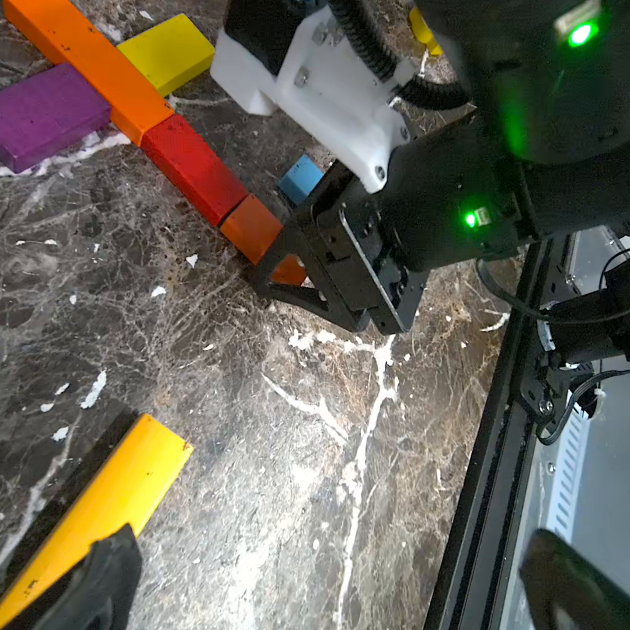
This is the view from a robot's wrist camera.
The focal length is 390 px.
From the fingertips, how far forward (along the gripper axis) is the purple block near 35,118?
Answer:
I'd say 15.6 centimetres.
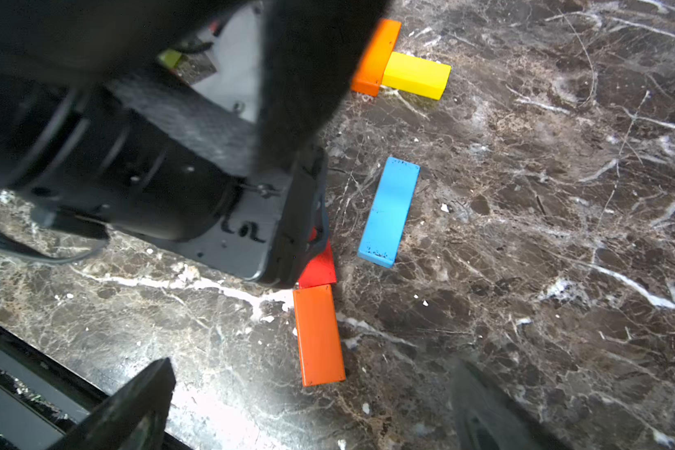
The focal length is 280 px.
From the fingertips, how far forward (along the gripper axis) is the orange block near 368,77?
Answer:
I'd say 24.3 centimetres.
